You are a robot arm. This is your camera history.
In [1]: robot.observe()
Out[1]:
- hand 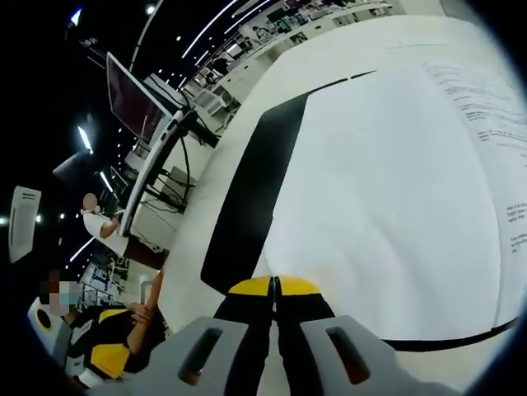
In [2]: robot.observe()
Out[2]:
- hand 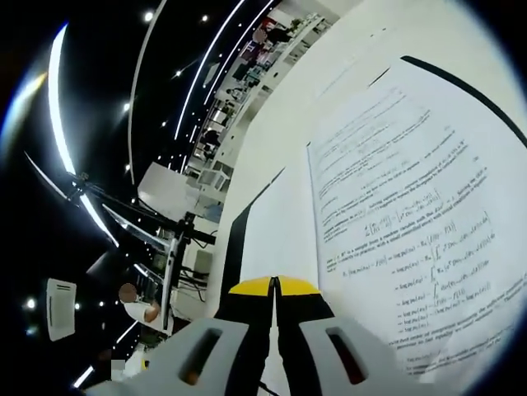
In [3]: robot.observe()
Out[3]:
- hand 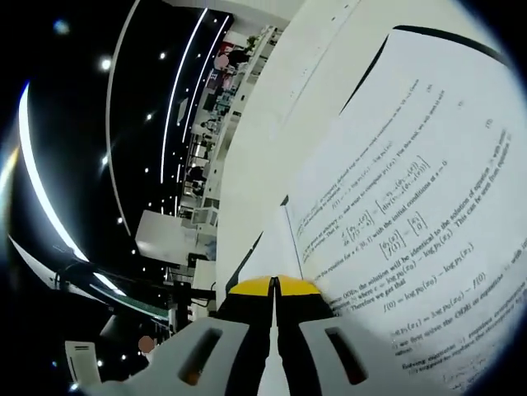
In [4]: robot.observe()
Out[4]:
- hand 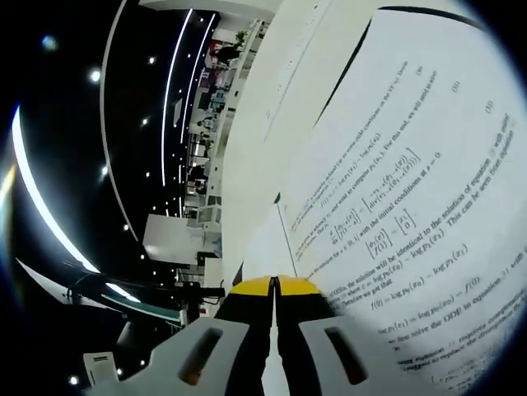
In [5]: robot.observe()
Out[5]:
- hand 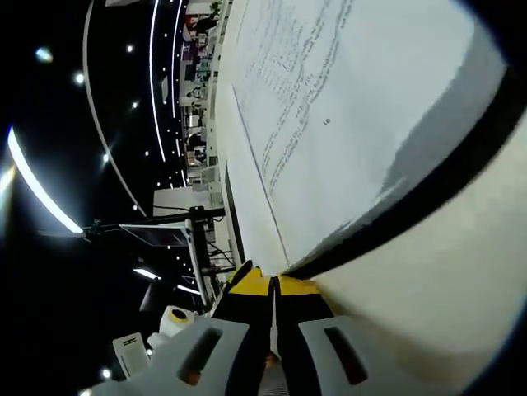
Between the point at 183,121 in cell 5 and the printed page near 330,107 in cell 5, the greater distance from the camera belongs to the point at 183,121 in cell 5.
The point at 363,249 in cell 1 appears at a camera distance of 9.7 cm.
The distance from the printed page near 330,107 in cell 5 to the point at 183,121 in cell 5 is 628.1 cm.
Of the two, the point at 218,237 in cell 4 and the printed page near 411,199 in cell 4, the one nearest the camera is the printed page near 411,199 in cell 4.
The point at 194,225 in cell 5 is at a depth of 53.6 cm.
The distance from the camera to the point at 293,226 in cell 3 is 13.8 cm.
